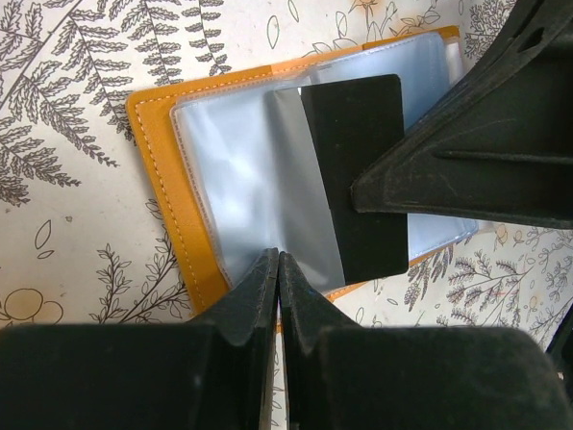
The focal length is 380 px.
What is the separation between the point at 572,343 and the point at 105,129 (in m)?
0.361

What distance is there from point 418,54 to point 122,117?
0.414 ft

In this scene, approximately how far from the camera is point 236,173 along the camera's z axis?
0.455 ft

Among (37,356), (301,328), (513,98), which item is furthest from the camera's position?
(513,98)

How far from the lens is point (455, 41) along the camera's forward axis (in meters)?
0.191

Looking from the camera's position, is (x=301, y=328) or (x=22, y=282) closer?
(x=301, y=328)

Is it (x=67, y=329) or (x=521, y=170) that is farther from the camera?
(x=521, y=170)

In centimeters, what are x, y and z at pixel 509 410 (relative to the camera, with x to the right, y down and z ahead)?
(1.8, 1.6, 3.0)

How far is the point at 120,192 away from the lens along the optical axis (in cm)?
12.5

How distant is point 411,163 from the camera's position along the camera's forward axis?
0.146 meters

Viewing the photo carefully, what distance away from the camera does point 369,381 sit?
0.031m

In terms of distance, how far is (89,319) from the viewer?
0.407 feet

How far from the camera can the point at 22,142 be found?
11.0 cm

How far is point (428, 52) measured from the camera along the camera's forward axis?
168mm

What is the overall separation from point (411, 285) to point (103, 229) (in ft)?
0.497

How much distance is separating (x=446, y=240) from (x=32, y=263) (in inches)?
7.06

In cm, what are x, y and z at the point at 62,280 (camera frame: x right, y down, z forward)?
(-7.2, 2.1, 11.9)

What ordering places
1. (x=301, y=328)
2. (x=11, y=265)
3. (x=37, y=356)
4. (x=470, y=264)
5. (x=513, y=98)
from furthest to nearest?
1. (x=470, y=264)
2. (x=513, y=98)
3. (x=11, y=265)
4. (x=301, y=328)
5. (x=37, y=356)

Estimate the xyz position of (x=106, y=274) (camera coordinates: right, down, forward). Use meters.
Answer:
(-0.061, 0.020, 0.125)

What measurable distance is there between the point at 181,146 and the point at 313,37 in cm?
7.4

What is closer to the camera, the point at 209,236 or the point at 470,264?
the point at 209,236

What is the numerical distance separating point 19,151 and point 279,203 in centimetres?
8.7

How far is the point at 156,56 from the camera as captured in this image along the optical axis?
12.6cm
